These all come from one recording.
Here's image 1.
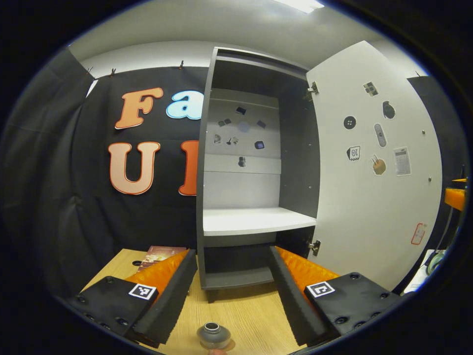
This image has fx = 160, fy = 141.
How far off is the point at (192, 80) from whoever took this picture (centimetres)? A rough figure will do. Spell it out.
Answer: eighty-one centimetres
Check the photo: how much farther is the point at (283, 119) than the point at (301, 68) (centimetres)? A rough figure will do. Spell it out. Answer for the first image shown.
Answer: twenty-four centimetres
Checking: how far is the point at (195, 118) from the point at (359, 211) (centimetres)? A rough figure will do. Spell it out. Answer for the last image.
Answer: eighty-six centimetres
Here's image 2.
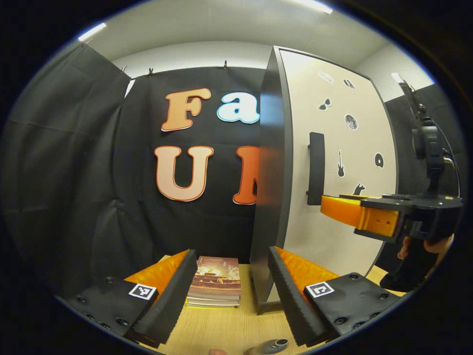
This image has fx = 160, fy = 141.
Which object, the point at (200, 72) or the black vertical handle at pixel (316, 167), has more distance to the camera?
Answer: the point at (200, 72)
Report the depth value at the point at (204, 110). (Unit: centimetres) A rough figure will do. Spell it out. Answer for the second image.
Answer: seventy-eight centimetres
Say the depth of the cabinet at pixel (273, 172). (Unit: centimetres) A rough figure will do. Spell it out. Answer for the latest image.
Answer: thirty-eight centimetres
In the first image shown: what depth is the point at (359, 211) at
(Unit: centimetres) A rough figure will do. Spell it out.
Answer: twenty-eight centimetres
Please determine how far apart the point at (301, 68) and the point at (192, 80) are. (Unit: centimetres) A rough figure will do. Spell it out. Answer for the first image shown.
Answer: seventy centimetres
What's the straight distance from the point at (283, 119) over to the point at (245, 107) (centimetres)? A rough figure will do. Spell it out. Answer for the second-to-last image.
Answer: nineteen centimetres
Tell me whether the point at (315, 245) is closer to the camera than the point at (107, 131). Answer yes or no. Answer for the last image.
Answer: yes
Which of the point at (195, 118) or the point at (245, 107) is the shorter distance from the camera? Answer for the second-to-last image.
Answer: the point at (245, 107)
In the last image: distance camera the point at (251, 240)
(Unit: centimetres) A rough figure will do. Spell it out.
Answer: seventy-three centimetres
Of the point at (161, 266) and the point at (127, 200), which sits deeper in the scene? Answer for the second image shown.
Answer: the point at (127, 200)
